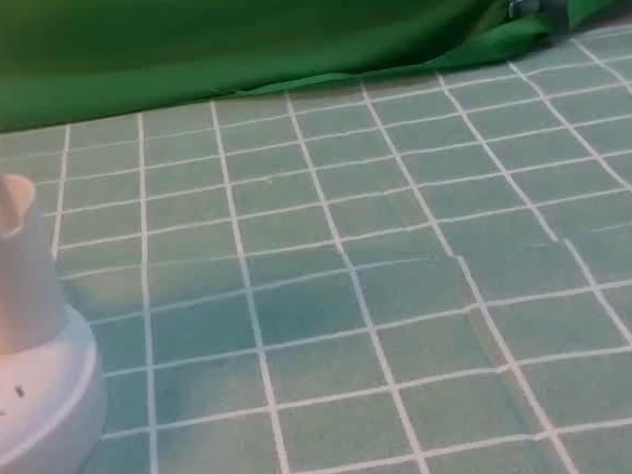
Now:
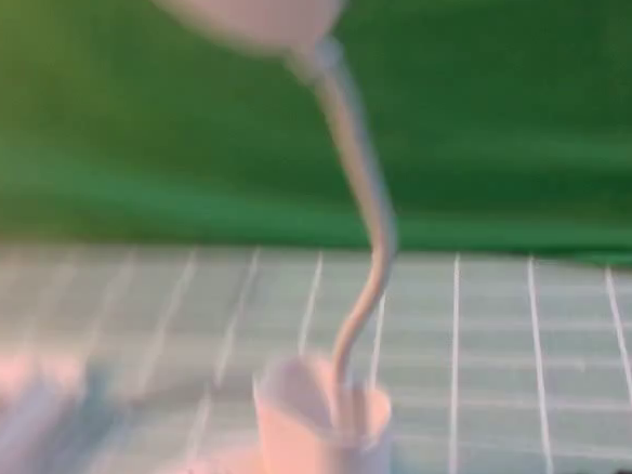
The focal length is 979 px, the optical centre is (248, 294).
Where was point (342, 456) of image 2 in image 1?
out of view
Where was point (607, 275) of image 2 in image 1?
[287, 102]
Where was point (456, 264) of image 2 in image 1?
[138, 120]
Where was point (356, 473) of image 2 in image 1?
[7, 268]
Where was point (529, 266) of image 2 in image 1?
[212, 108]
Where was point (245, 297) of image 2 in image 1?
out of view
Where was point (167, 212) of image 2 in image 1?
out of view
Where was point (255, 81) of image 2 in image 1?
out of view
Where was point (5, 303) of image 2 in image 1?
out of view
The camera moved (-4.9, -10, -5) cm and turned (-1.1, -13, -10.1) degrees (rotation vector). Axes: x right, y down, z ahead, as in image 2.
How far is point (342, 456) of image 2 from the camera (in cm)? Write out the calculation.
In image 1: out of view, so can't triangulate
Estimated depth ≈ 42.3 cm
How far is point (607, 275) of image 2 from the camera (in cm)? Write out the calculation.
In image 1: (287, 102)
Lens distortion: small
Without the rotation = (287, 102) rotated by (1.1, 13, 10.1) degrees = (552, 105)
Disparity in y = 105 - 275 = -170 px
Pixels from centre = 105 - 294 = -189 px
Depth = (focal length · move down - pixels from centre · move ahead) / disparity = (979 · (-10) - (-189) · (-5)) / (-170) = (-9790 - 945) / (-170) = -10735 / (-170) = 63.1 cm
